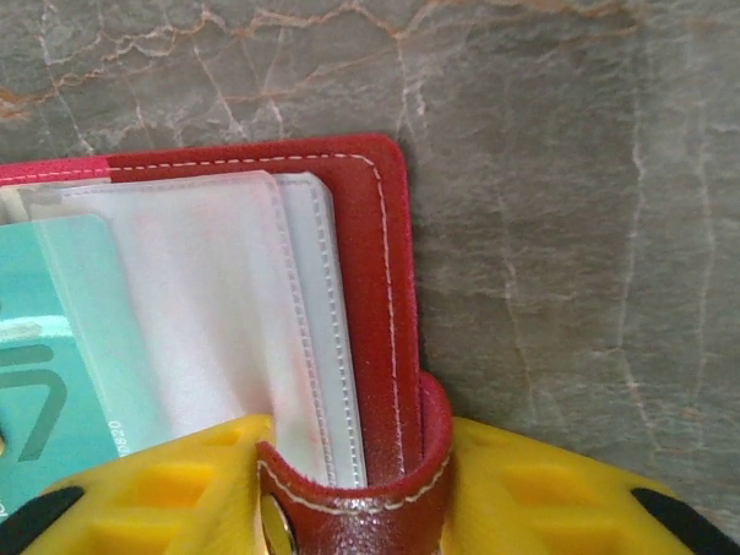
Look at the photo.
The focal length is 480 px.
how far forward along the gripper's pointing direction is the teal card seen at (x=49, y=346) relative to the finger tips Estimated 0.014 metres.
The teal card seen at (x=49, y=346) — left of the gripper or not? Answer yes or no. yes
